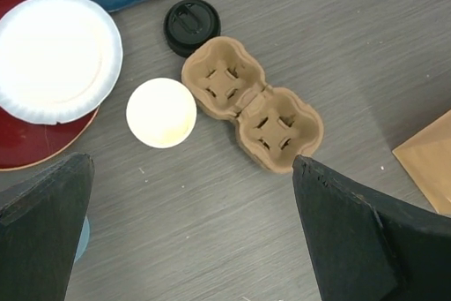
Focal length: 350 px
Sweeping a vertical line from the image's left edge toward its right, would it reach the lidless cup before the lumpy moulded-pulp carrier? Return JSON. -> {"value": "yes"}
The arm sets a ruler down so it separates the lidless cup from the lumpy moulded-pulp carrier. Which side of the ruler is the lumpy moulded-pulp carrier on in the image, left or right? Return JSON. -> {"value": "right"}
